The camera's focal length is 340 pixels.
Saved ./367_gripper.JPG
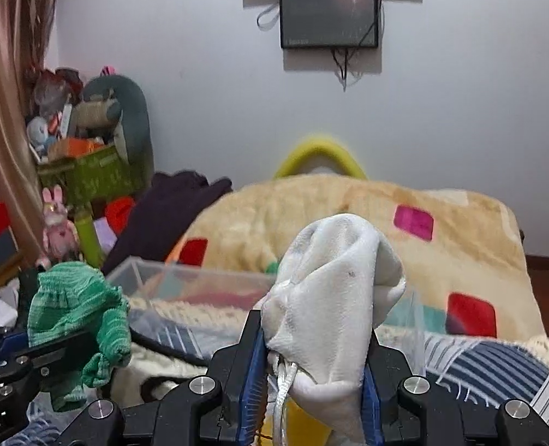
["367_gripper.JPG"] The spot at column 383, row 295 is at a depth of 0.109 metres.
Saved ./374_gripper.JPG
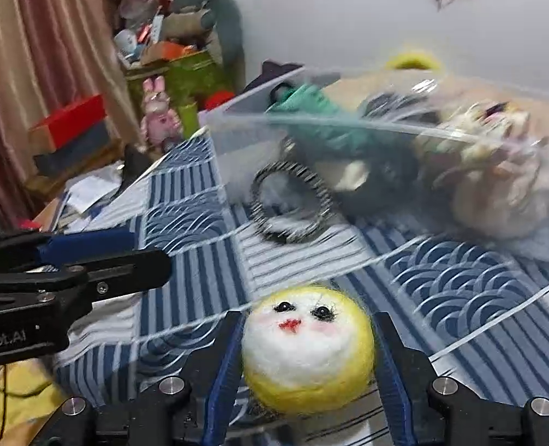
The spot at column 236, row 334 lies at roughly 0.102 metres from the camera.
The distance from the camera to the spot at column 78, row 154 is 0.975 metres.
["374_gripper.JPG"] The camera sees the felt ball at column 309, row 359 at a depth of 0.092 metres.
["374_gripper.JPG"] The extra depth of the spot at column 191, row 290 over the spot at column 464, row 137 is 0.048 metres.
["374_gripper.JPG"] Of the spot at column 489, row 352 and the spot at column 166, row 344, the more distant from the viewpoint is the spot at column 166, row 344.
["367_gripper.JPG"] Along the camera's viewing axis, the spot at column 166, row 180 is 0.884 metres out.
